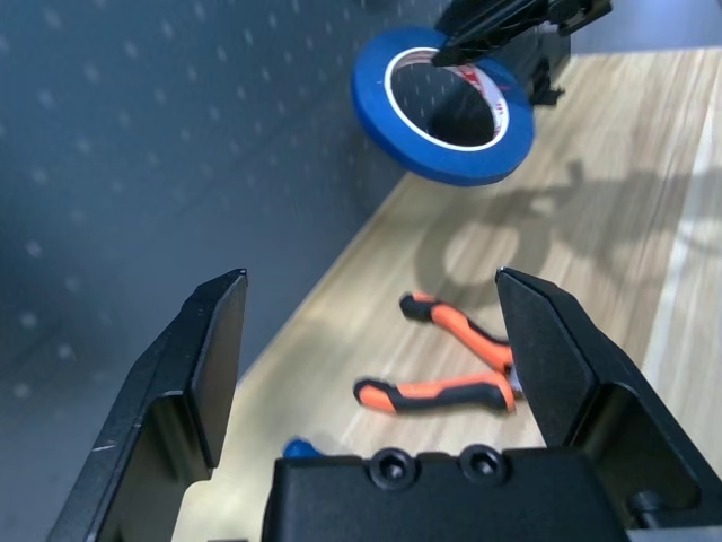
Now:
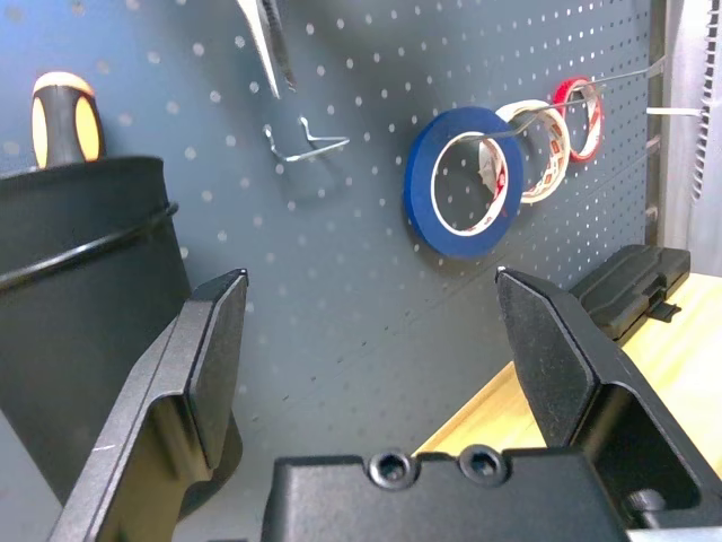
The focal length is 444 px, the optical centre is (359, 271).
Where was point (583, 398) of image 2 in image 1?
on the gripper
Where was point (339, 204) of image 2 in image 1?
out of view
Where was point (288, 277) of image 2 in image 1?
[39, 81]
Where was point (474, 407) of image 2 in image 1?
[366, 237]
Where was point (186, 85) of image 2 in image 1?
out of view
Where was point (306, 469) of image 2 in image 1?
on the gripper
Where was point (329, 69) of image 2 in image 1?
out of view
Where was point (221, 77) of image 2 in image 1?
out of view
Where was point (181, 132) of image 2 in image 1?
out of view
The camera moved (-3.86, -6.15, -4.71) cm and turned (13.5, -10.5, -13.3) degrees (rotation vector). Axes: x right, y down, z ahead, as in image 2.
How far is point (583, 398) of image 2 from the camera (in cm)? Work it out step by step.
Match in image 1: it moves with the camera, so can't triangulate
Depth by eye ≈ 8.3 cm
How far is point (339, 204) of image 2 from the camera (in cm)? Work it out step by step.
Match in image 1: out of view, so can't triangulate
Depth by eye ≈ 28.9 cm
